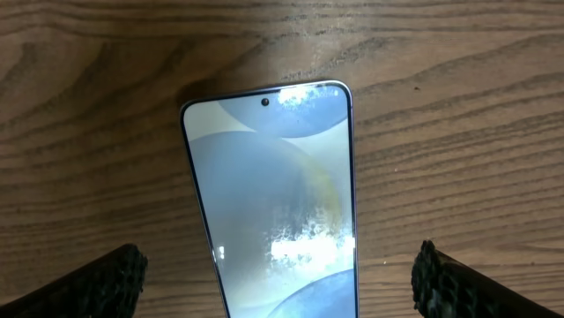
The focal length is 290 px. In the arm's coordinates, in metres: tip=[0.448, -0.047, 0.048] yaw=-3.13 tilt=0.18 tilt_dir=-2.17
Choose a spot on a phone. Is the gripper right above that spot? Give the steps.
Phone: at (269, 135)
Spot straight below the gripper: (270, 200)
Offset right in the picture ≈ -0.001 m
Offset up in the picture ≈ 0.032 m
Picture right, in the arm's axes = (cos(yaw), sin(yaw)) = (cos(-3.13), sin(-3.13)) = (-1.000, -0.012)
Picture up, in the arm's axes = (-sin(yaw), cos(yaw)) = (0.012, -1.000)
Move = offset right × picture right + offset up × picture up = -0.001 × (-1.000, -0.012) + 0.032 × (0.012, -1.000) = (0.001, -0.032) m
Goal = tip + move = (0.448, -0.047) + (0.001, -0.032) = (0.449, -0.079) m
Distance to move = √(0.001² + (-0.032)²) = 0.032 m
Lined up (within 0.02 m)? 0.032 ≥ 0.02, so no
